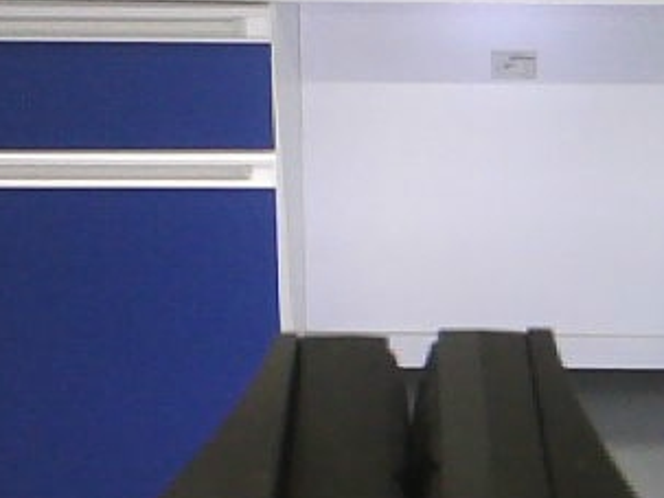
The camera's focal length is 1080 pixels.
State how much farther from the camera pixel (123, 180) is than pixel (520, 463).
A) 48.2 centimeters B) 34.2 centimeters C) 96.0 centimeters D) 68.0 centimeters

C) 96.0 centimeters

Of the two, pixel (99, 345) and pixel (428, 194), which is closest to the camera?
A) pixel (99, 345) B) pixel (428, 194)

A) pixel (99, 345)

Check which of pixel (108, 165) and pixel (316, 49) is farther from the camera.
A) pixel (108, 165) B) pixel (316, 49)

B) pixel (316, 49)

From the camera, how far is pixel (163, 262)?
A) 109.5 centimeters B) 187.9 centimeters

A) 109.5 centimeters

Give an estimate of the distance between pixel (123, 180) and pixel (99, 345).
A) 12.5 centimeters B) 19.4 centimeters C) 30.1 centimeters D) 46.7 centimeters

B) 19.4 centimeters

